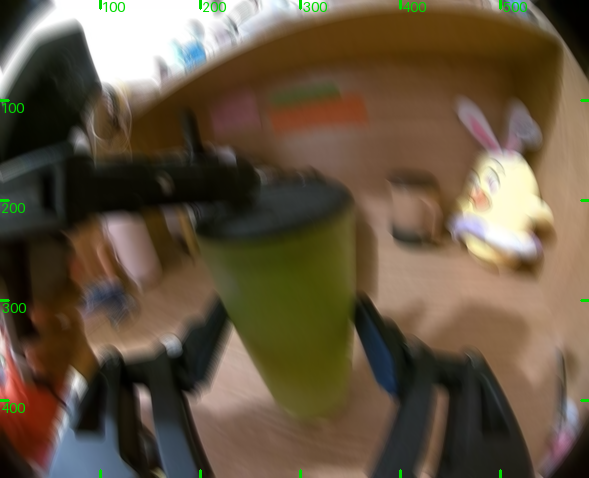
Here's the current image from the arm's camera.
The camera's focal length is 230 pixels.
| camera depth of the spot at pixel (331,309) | 8.6 centimeters |
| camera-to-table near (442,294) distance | 25.0 centimeters |
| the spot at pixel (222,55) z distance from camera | 21.2 centimeters |
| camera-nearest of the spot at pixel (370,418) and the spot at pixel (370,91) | the spot at pixel (370,418) |
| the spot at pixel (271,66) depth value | 29.9 centimeters |
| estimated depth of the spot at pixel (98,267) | 36.5 centimeters |
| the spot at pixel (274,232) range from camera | 6.5 centimeters |
